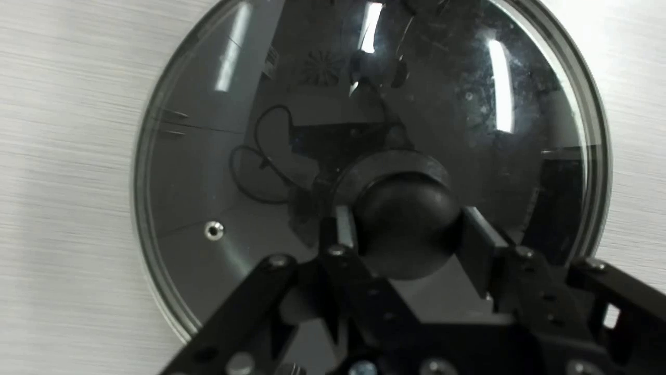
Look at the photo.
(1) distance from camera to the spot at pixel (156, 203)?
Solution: around 20.2 centimeters
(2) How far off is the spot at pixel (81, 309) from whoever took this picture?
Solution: around 30.3 centimeters
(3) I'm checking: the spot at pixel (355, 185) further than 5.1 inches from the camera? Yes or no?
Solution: yes
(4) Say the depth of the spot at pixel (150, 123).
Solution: around 19.5 centimeters
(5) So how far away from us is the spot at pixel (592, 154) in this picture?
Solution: around 20.2 centimeters
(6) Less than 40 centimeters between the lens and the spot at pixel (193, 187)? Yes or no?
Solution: yes
